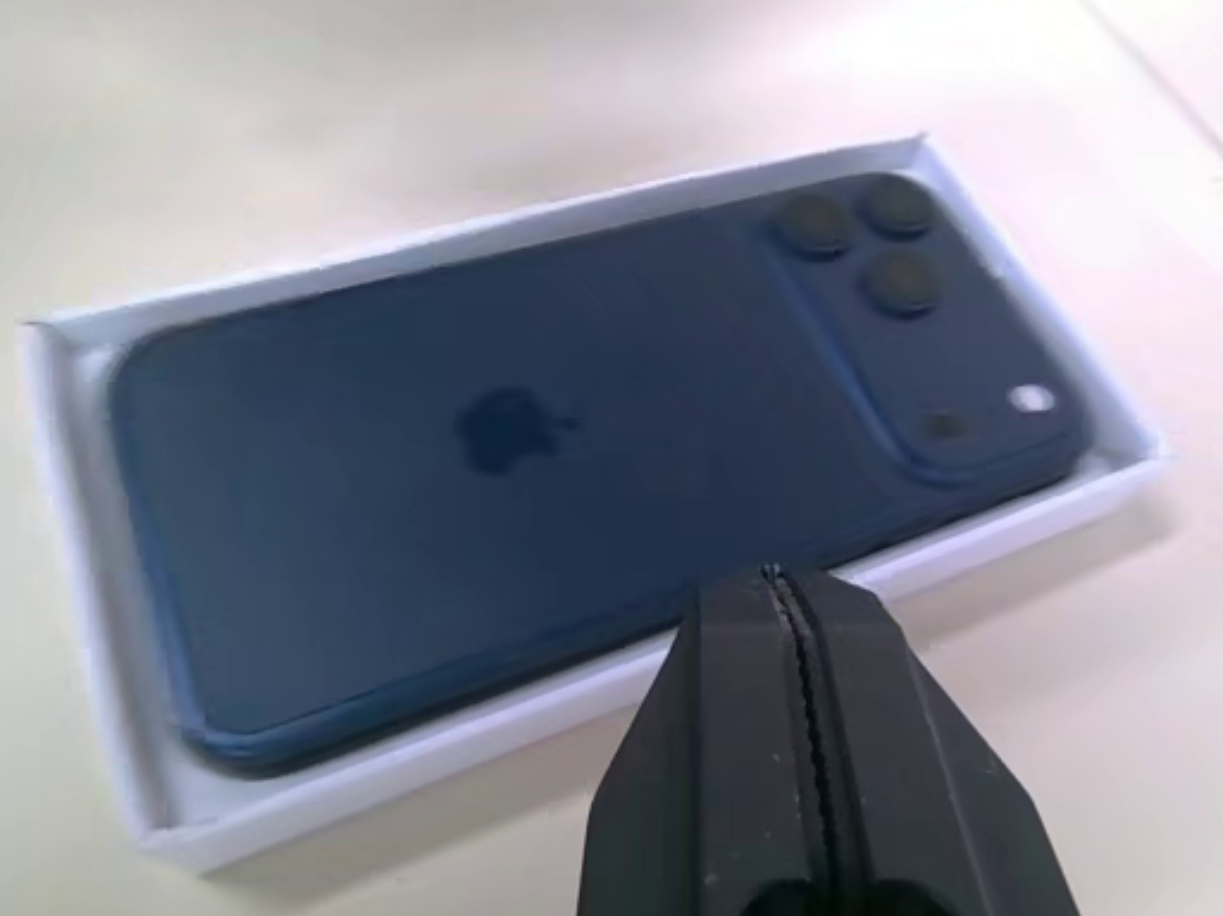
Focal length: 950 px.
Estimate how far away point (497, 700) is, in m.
0.128
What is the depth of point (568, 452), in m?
0.140
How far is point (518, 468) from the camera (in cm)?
13.7
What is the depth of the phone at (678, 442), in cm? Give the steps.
Real size ≈ 15.3 cm
Edge pixels: (144, 569), (1046, 355)
Size in the image = √((1046 - 144)² + (569 - 355)²) = 927 px
Depth = focal length × real size / size in the image = 950 × 15.3 / 927 = 15.7 cm
